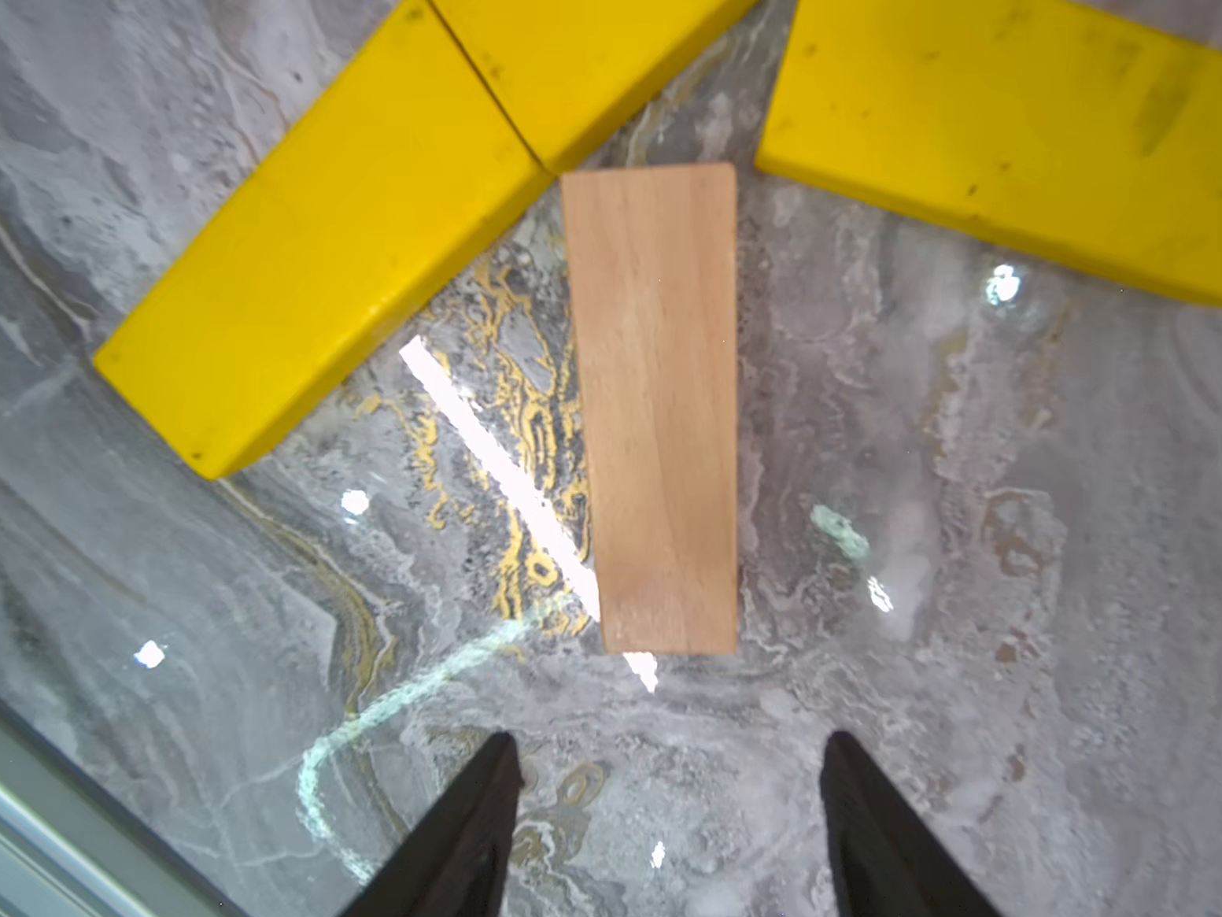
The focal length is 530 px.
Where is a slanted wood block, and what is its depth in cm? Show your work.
Position in the image: (655, 401)
Endpoints: (648, 167), (658, 654)
Size in pixels = √((658 - 648)² + (654 - 167)²) = 487 px
Physical size ≈ 8.8 cm
Depth = focal length · physical size / size in pixels = 530 · 8.8 / 487 = 9.6 cm
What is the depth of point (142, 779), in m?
0.155
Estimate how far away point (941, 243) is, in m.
0.101
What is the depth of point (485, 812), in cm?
7.9
